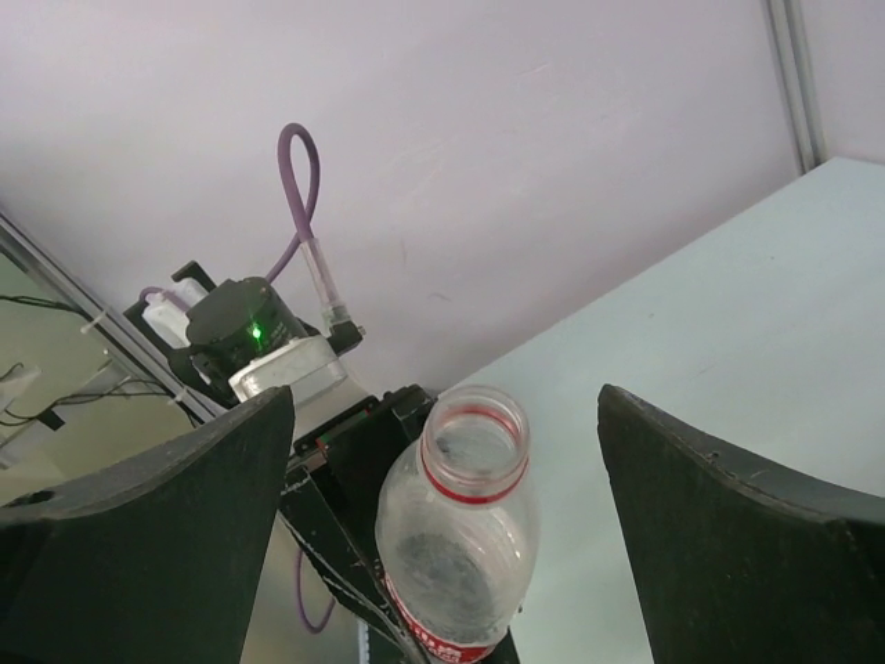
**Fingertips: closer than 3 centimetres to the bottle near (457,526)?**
no

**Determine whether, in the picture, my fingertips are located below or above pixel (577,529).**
above

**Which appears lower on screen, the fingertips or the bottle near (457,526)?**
the bottle near (457,526)

